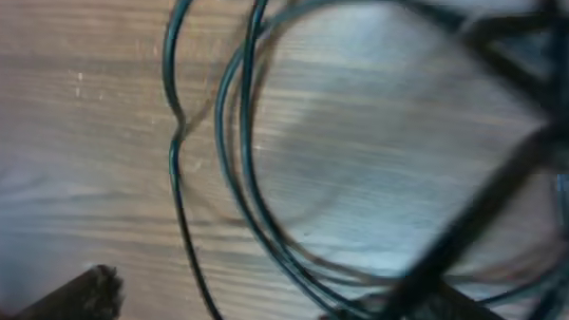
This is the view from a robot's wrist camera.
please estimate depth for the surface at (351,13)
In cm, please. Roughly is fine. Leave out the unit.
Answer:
15
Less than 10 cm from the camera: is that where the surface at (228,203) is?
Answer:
No.
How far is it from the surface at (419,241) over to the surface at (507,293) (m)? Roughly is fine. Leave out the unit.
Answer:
0.05
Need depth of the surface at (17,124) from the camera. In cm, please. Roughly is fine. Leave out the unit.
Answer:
25
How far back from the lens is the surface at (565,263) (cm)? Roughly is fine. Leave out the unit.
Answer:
15
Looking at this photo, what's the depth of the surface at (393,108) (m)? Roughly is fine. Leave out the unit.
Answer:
0.16
